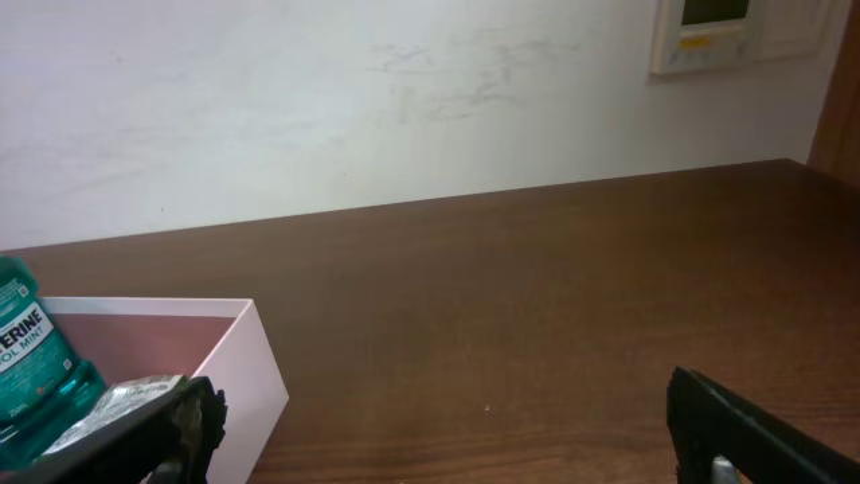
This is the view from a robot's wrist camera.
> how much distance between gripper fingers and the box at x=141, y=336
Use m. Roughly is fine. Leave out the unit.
0.31
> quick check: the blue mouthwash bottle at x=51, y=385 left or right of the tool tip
left
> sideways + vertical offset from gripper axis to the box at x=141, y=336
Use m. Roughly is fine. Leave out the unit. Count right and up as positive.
-0.21, -0.13
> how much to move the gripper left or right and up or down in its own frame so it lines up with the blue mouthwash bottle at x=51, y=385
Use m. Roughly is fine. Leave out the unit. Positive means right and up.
-0.26, -0.14
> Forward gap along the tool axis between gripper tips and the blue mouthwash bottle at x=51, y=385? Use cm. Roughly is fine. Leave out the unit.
16
